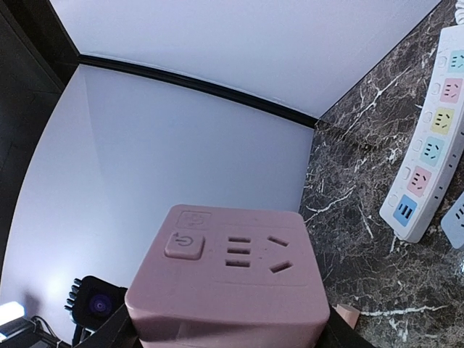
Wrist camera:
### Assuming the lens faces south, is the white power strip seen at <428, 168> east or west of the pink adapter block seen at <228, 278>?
west

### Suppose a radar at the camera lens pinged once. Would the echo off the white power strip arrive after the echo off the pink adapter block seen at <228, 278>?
yes

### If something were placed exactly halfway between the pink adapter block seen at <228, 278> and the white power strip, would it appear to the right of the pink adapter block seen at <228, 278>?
yes

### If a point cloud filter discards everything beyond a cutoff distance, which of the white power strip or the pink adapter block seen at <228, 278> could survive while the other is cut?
the pink adapter block

